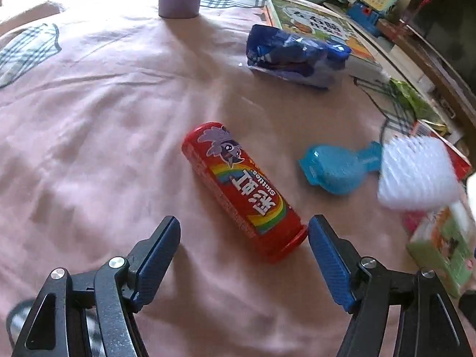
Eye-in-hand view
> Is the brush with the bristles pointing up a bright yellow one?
I don't see a yellow brush; the bristly-looking item on the right is white, and the rounded item beside it is teal.
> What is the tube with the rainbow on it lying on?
It is lying on a pinkish-beige cloth.
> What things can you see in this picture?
I can see a red tube with a rainbow design, a shiny blue wrapper, a teal rounded object, a white textured object, some colourful packages at the edge, a pinkish cloth and two black gripper fingers.
> Grasp planning: width of the red candy tube at pixel 241,183? Roughly is fine. Spell it out.
three centimetres
> Tell me how far into the scene the crumpled blue wrapper at pixel 296,56 sits, measured from the camera. Roughly is fine. Spell it out.
eighteen centimetres
> Based on this photo, what's the distance between the crumpled blue wrapper at pixel 296,56 and the red candy tube at pixel 241,183? Roughly is fine. Spell it out.
thirteen centimetres
